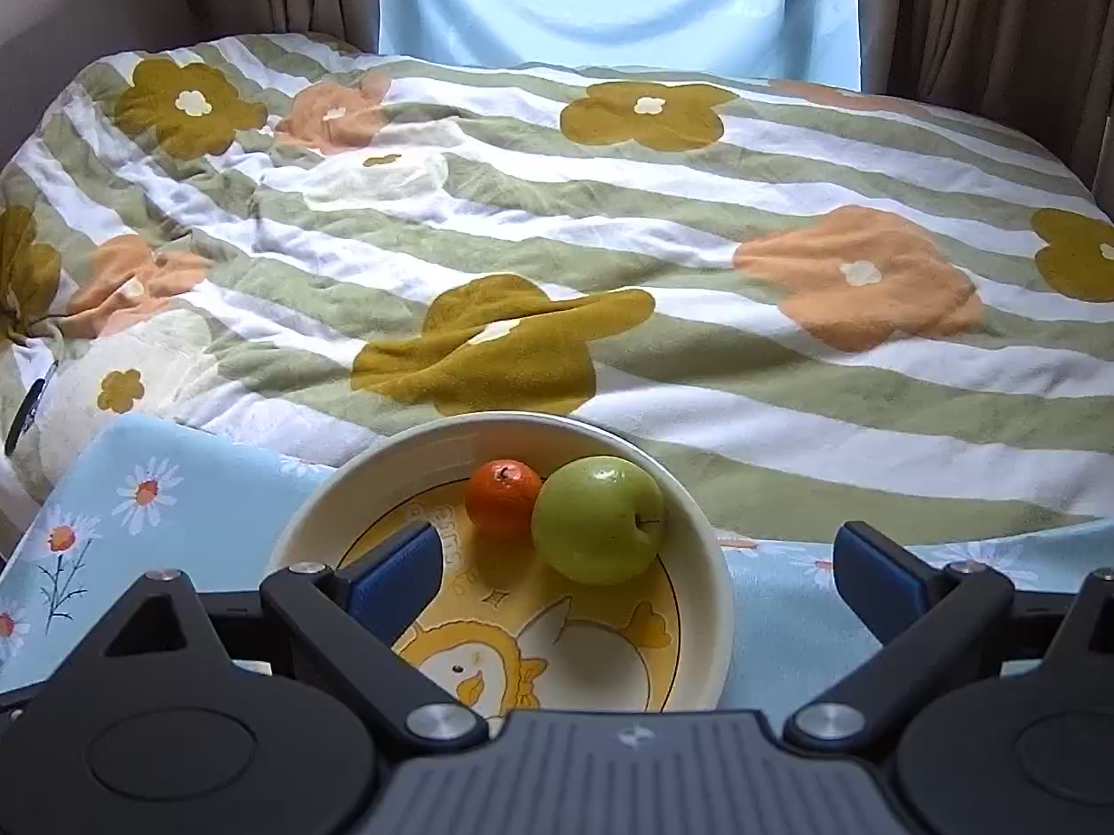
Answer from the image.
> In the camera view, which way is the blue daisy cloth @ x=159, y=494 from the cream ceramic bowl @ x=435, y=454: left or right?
Left
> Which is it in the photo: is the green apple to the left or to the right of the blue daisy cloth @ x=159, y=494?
Right
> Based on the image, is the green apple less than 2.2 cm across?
No
